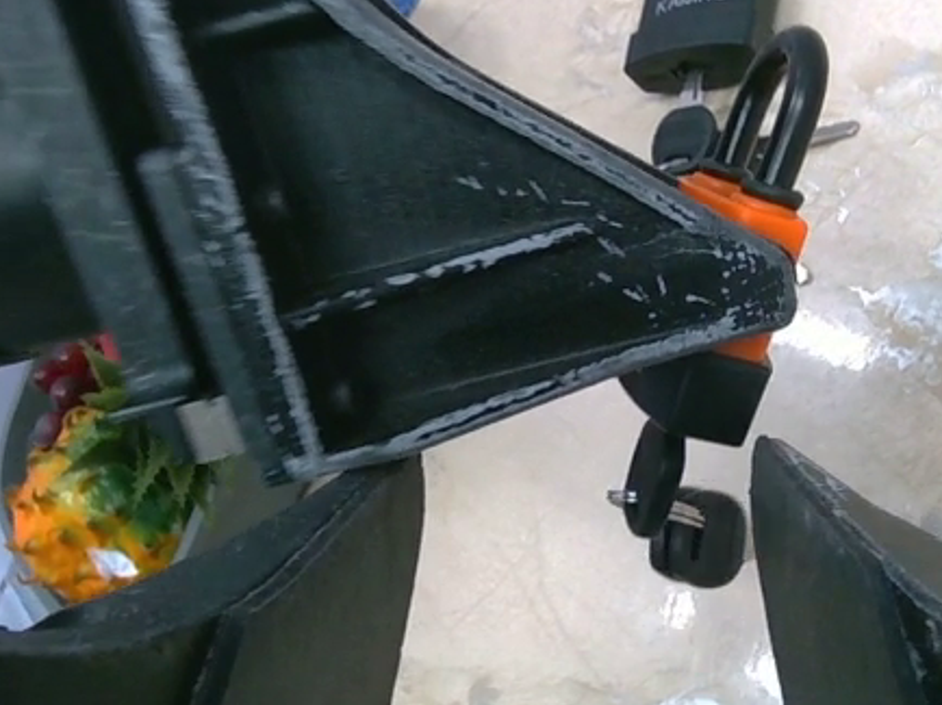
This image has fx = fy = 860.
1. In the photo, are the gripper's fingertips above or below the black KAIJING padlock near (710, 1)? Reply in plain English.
In the photo, the gripper's fingertips are below the black KAIJING padlock near (710, 1).
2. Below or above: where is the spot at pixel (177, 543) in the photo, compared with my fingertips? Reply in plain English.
The spot at pixel (177, 543) appears below the fingertips in the photo.
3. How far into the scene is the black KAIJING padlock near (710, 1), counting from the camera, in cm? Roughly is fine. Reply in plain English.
About 32cm.
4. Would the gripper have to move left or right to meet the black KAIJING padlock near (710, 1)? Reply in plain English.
Looks like right.
